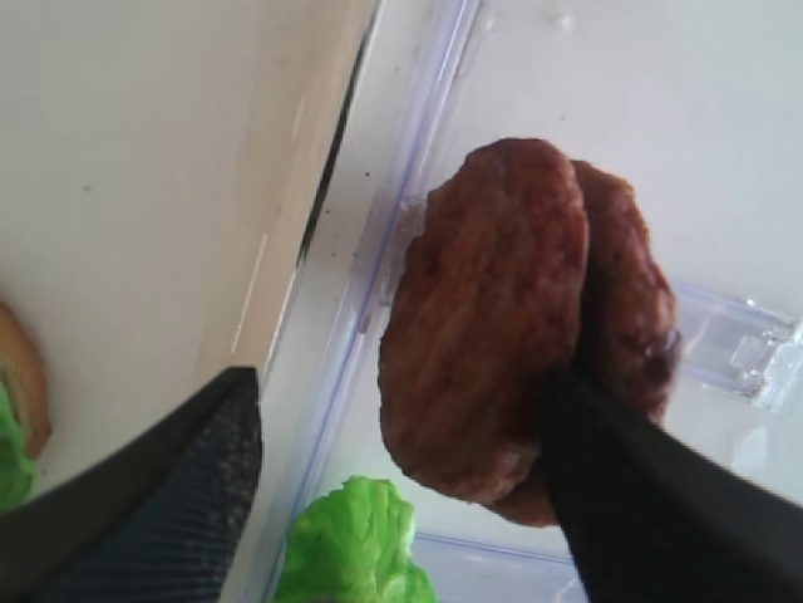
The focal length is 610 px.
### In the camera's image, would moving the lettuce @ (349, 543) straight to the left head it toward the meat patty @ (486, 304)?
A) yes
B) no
B

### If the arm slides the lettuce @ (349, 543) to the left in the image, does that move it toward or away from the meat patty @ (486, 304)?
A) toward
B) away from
B

